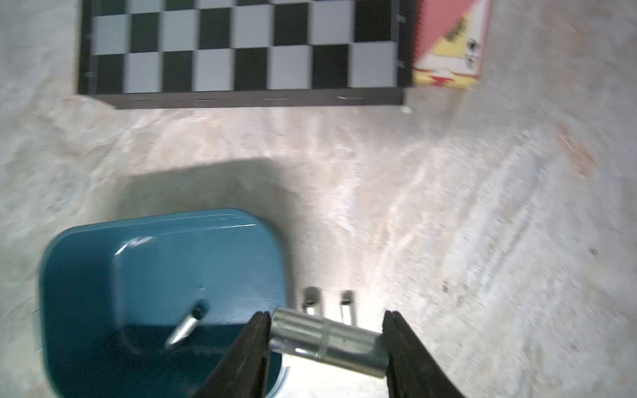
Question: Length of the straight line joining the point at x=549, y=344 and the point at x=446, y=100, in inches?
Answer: 10.2

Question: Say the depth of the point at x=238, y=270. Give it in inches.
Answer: 10.1

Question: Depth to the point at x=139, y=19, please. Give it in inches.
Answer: 9.0

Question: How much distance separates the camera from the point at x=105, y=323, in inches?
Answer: 10.1

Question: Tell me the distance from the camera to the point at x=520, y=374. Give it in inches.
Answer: 9.2

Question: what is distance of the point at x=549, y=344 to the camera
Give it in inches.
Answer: 9.1

